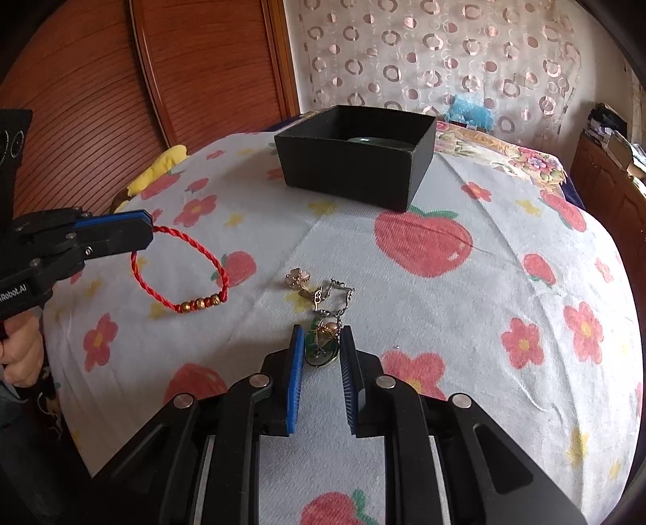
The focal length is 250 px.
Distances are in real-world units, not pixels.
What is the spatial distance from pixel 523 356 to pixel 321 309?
5.18 inches

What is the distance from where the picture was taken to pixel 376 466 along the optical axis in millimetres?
88

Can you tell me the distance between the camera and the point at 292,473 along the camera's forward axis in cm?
8.9

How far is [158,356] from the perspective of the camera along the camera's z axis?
13.5 cm

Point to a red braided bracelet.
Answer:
(181,270)

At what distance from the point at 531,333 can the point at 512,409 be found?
5.3 cm

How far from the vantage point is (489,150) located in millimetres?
870

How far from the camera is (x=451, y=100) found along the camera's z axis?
1386 mm

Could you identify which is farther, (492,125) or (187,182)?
(492,125)

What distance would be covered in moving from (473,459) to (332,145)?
208mm

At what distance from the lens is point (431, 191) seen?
0.22 metres

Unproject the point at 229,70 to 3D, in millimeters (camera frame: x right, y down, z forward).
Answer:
(-404, -877, 760)

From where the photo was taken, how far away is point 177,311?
156 mm

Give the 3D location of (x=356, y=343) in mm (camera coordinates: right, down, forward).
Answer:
(19, 39, 131)

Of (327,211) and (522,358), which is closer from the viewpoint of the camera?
(522,358)

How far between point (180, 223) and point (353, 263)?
0.618ft

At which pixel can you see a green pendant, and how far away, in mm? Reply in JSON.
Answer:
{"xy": [318, 347], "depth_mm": 125}

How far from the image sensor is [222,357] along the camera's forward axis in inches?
5.25

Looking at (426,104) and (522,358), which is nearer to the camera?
(522,358)

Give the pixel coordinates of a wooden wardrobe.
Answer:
(120, 81)
